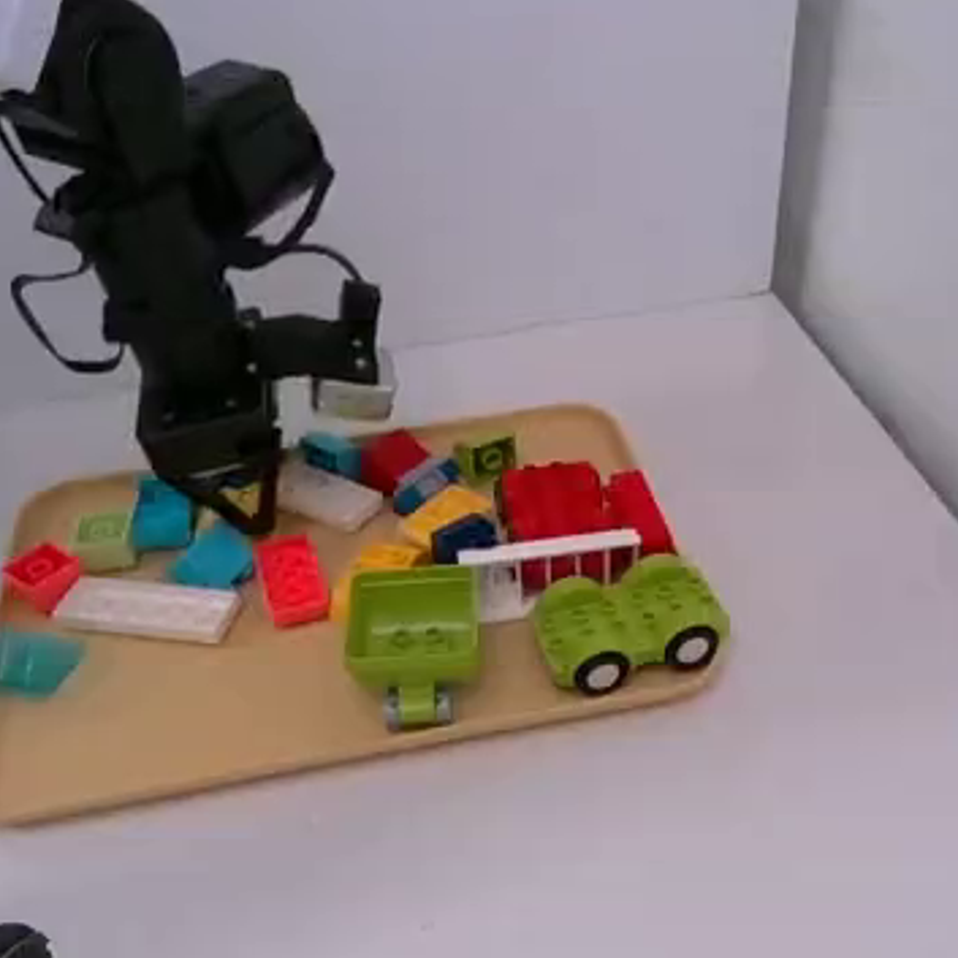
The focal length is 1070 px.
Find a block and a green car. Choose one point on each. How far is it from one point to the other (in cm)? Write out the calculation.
Block: at (126, 606), depth: about 57.9 cm
Green car: at (660, 617), depth: about 53.9 cm
Gap across the image: about 28.7 cm
Depth gap = 57.9 - 53.9 = 4.0 cm
Distance = sqrt(gap across the image^2 + depth gap^2) = sqrt(28.7^2 + 4.0^2) = 29.0 cm
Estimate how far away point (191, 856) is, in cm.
47.9
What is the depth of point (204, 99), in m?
0.483
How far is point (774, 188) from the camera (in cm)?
79.5
